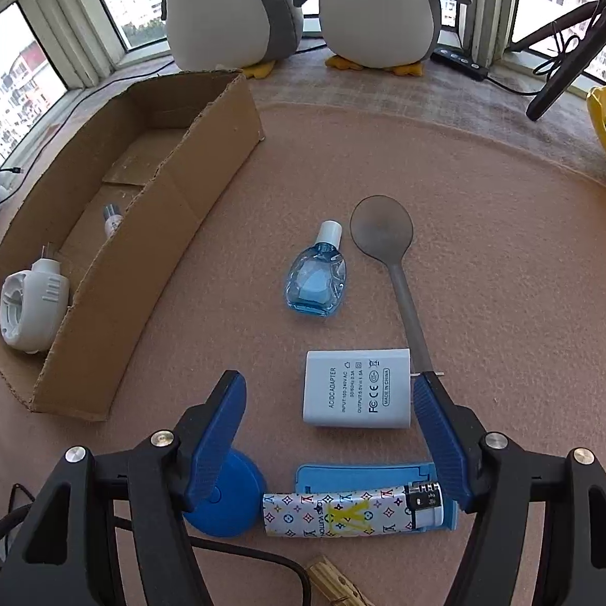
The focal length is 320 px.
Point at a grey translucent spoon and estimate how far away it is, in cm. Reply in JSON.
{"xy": [379, 224], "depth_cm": 18.1}
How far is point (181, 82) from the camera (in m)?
0.209
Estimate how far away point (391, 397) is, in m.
0.127
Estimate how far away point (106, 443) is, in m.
0.151
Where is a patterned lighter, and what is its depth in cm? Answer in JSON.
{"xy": [411, 506], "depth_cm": 11.3}
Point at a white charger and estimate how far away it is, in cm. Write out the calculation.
Position in the image: (357, 387)
Endpoints: (357, 350), (357, 427)
Apparent span = 427 - 350 = 77 px
Actual span ~ 3.3 cm
Distance from the camera = focal length * actual span / apparent span = 320 * 3.3 / 77 = 13.7 cm
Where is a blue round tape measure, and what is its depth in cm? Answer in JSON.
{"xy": [230, 511], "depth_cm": 12.1}
